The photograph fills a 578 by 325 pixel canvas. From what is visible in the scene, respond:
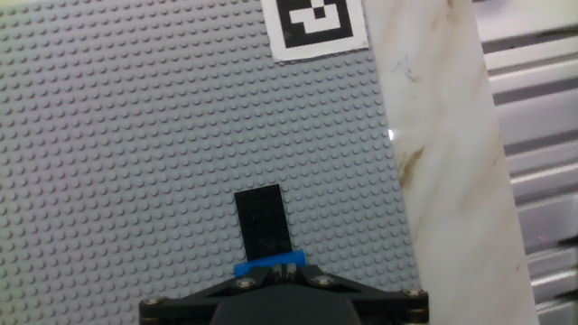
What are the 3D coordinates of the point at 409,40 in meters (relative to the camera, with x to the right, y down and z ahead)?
(0.086, -0.087, 0.299)

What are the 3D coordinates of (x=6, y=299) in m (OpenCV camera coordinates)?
(-0.182, 0.090, 0.260)

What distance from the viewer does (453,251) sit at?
0.301 meters

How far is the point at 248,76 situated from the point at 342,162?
89 millimetres

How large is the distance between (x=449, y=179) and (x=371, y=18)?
0.427 ft

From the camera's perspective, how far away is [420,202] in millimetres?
298

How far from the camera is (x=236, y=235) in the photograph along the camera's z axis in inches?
10.99

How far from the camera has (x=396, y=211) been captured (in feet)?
0.967

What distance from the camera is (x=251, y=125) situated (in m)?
0.281

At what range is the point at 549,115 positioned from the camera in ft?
1.037

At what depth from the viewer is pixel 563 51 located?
319mm

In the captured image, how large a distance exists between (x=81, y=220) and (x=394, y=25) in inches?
9.98

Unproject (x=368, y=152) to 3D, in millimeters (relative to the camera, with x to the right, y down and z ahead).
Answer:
(55, -5, 292)

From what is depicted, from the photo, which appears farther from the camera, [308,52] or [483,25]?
[483,25]

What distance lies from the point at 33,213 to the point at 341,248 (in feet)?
0.673

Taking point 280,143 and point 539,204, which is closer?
point 280,143

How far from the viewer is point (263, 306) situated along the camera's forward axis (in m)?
0.119

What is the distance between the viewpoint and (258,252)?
10.96 inches

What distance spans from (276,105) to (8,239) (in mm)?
195

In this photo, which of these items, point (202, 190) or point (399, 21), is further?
point (399, 21)

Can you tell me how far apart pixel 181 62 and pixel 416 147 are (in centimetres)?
17.7
